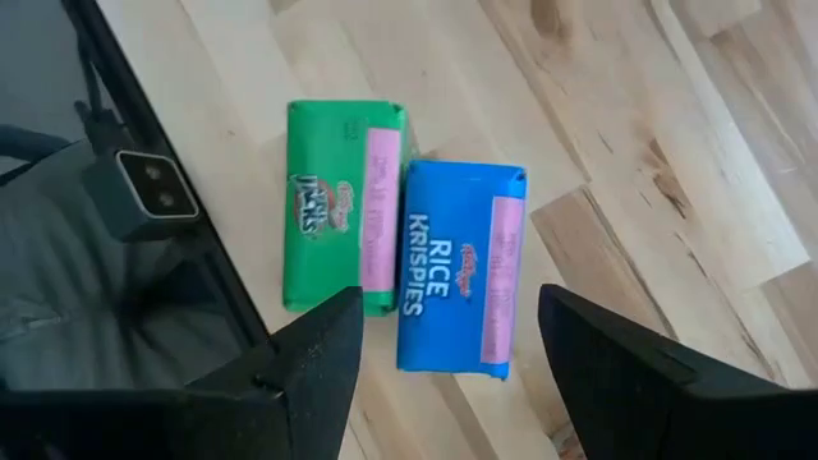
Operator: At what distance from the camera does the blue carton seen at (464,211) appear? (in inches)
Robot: About 5.4 in.
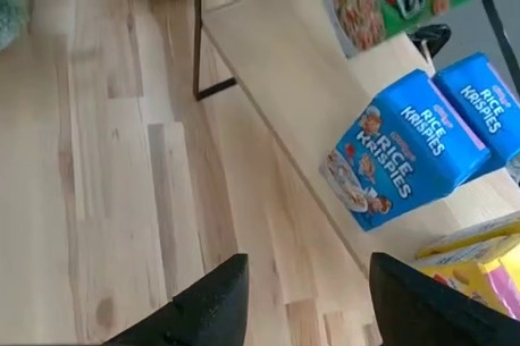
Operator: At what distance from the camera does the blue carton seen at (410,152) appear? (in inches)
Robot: About 9.1 in.
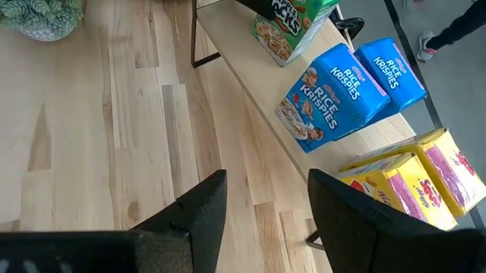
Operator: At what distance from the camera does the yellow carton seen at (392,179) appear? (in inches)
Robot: About 8.1 in.
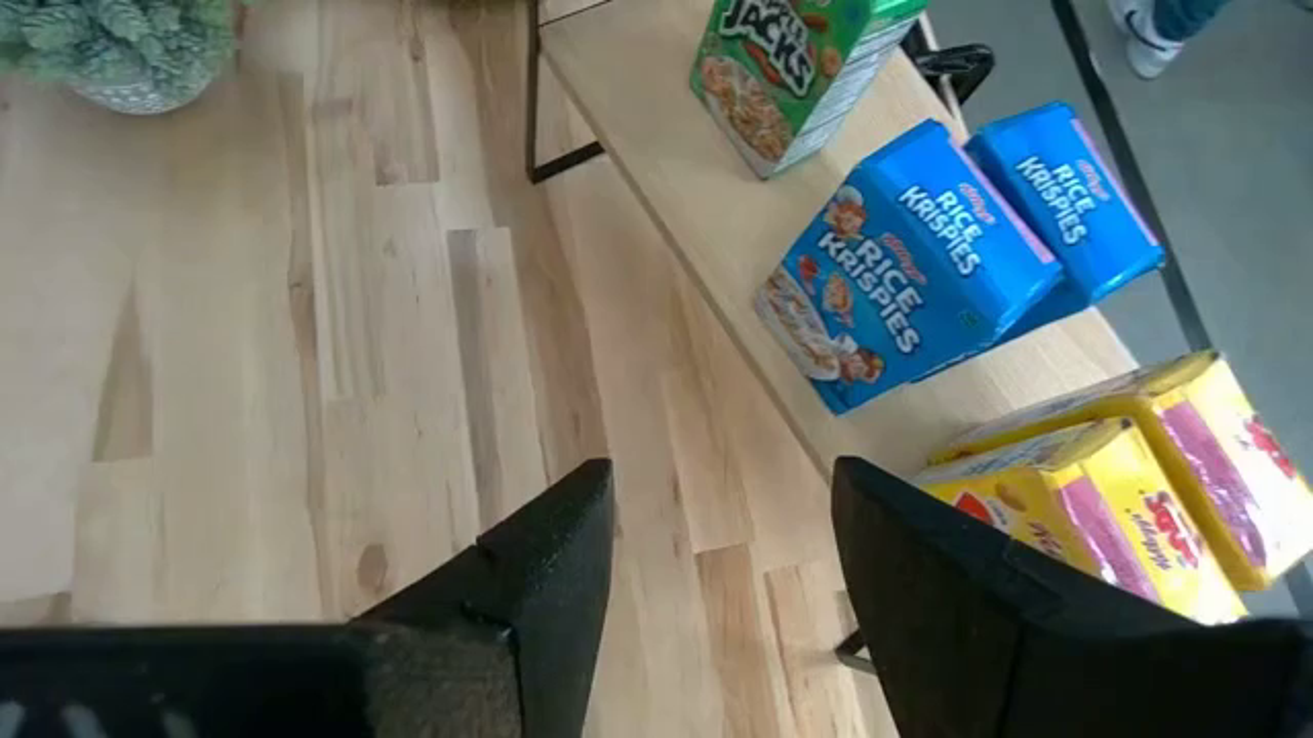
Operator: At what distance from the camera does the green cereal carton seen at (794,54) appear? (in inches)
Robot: About 11.4 in.
